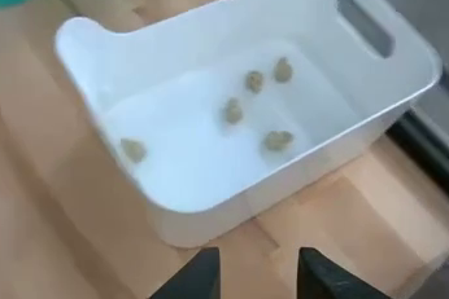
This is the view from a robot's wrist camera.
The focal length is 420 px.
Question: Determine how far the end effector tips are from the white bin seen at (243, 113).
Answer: About 217 mm

